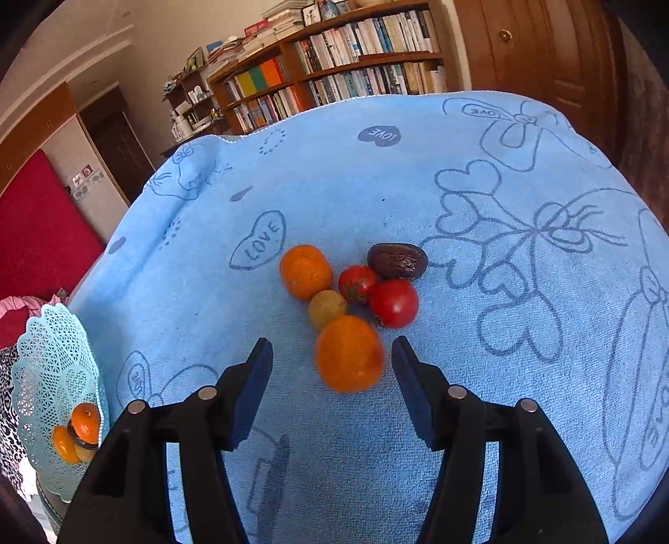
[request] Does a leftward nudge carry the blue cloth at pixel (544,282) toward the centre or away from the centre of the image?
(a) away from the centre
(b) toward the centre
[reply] (b)
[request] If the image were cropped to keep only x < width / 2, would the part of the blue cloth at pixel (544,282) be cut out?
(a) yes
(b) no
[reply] (a)
